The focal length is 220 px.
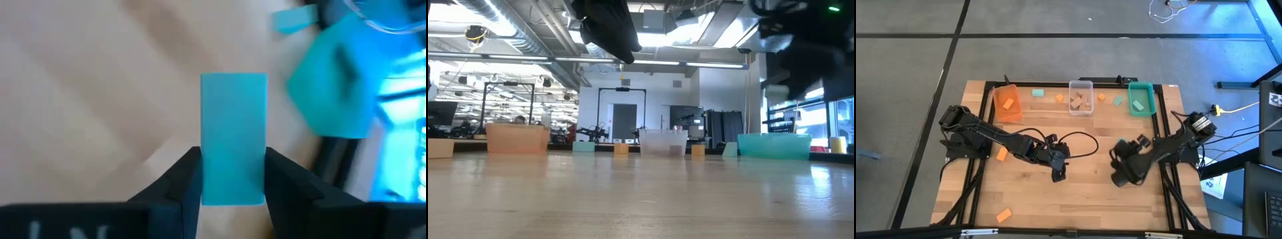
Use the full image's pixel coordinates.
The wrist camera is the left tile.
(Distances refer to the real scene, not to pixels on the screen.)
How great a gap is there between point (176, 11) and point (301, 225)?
24.1 centimetres

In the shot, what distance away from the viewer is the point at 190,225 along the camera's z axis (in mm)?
68

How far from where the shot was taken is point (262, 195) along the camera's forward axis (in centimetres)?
9.6

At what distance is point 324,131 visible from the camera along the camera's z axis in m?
0.324

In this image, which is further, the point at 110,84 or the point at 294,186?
the point at 110,84

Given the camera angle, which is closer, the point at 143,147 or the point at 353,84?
the point at 143,147

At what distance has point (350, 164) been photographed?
324 mm

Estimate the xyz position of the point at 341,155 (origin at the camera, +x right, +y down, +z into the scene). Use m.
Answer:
(0.198, 0.054, 0.324)

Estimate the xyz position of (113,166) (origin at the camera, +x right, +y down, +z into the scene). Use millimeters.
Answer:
(-84, 41, 186)

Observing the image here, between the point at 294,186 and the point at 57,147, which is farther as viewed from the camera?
the point at 57,147

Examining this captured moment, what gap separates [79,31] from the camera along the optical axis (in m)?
0.187

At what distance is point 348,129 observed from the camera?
31.2cm

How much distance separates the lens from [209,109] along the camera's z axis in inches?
3.68

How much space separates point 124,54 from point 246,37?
6.33 inches

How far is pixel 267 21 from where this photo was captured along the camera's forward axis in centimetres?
31.4

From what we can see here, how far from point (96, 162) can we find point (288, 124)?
24.1 cm

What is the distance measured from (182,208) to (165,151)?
0.522ft

